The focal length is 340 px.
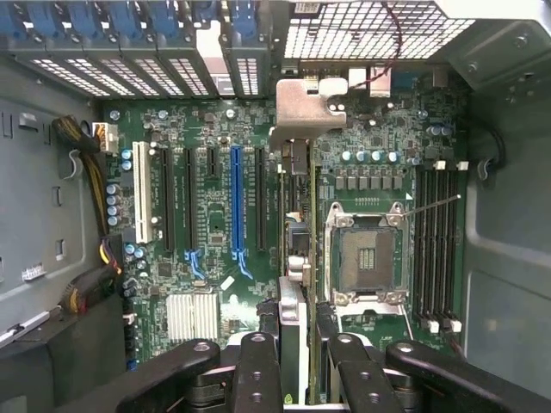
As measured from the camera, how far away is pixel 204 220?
0.301 metres

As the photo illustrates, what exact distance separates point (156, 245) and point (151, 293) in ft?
0.144

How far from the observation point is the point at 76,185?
26.3 centimetres

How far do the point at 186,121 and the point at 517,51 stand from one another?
240 millimetres

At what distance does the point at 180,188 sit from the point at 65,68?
0.122 metres

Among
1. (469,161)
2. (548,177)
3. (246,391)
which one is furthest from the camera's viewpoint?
(469,161)

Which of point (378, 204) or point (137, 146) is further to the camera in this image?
point (378, 204)

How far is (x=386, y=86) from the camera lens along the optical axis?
268mm

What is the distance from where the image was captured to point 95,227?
0.949 ft

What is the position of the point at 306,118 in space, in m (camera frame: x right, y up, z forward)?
(0.011, 0.033, 0.121)

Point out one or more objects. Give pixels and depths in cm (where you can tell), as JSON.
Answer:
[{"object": "green motherboard", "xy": [207, 224], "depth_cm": 30.2}, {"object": "gpu", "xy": [294, 215]}, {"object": "CPU socket", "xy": [365, 255], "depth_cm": 30.7}]

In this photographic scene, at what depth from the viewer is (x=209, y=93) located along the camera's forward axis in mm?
278

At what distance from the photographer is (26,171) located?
8.22 inches

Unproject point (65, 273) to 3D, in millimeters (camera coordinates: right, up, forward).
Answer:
(-154, -46, 246)

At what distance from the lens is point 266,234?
11.74 inches

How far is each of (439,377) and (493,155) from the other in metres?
0.246

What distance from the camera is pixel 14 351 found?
18.2cm

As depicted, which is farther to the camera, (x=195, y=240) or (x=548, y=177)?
(x=195, y=240)
